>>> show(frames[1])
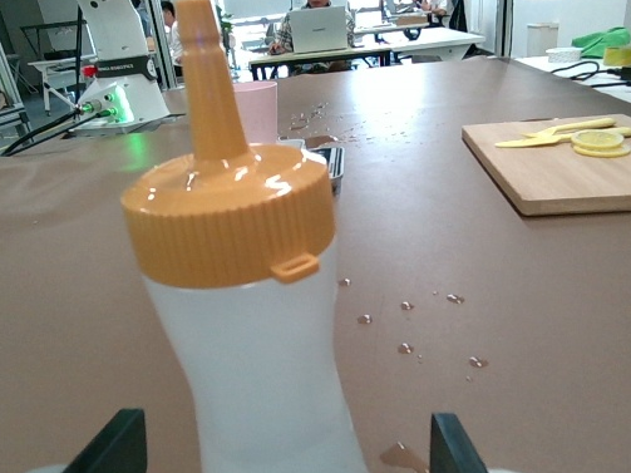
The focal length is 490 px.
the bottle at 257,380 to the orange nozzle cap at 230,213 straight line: 4.6 cm
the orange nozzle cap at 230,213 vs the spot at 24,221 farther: the spot at 24,221
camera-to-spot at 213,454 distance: 14.4 cm
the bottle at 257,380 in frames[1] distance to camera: 12.5 cm
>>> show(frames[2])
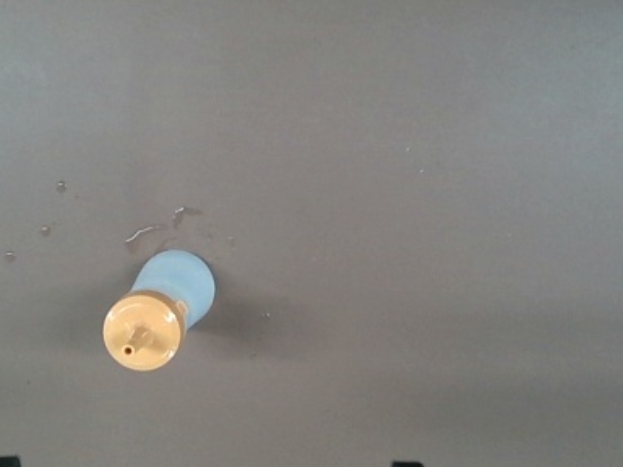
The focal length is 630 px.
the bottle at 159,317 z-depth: 41.4 cm
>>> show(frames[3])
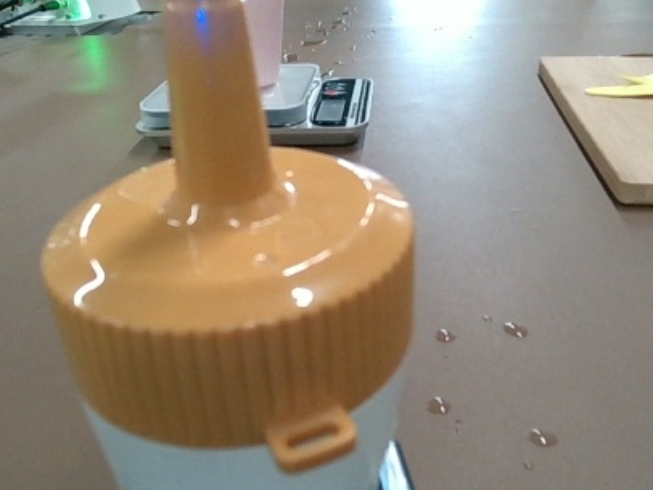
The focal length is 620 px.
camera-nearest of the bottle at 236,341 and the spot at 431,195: the bottle at 236,341
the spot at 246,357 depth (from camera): 8.3 cm
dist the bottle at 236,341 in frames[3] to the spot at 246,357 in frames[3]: 0.3 cm
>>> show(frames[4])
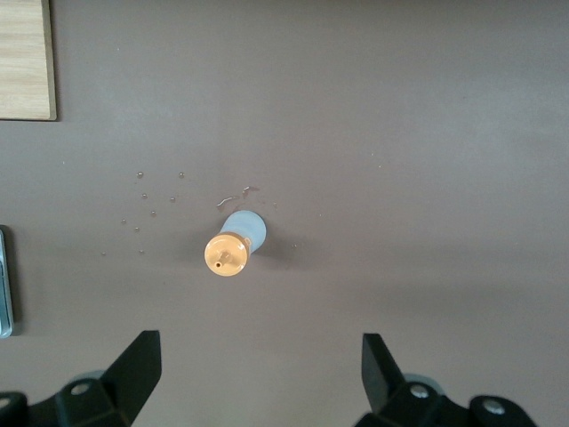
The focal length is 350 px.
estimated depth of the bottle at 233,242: 42.1 cm
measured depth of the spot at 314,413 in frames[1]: 13.4 cm
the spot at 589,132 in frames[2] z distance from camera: 58.1 cm
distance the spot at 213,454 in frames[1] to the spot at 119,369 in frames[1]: 19.3 cm
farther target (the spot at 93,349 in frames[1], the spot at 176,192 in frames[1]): the spot at 93,349 in frames[1]
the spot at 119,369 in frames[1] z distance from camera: 31.2 cm
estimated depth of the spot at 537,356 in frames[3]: 29.4 cm
